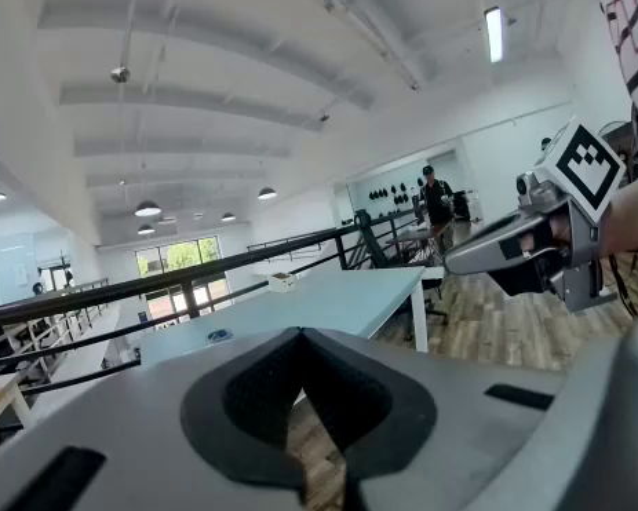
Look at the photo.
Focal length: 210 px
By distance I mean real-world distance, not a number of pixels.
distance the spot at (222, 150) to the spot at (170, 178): 1.68 meters
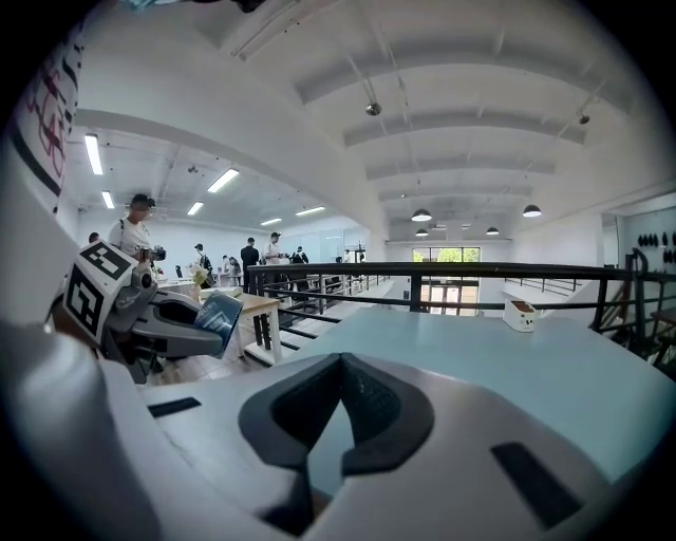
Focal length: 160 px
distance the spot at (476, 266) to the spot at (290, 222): 5.88 meters
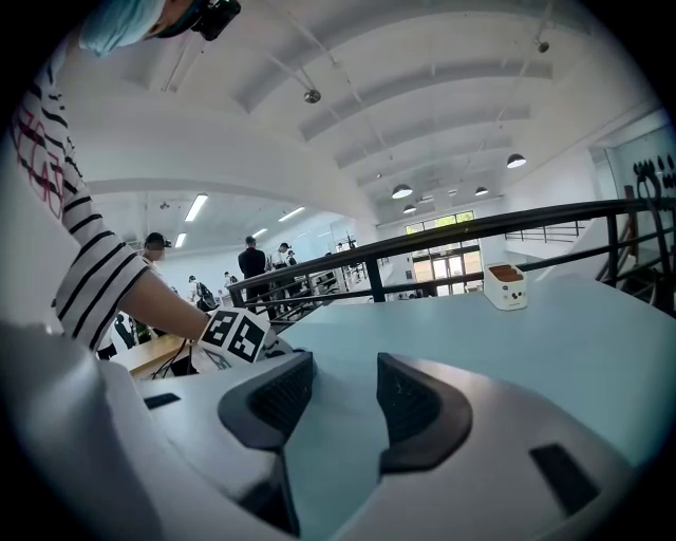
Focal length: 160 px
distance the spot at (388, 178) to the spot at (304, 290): 4.76 meters
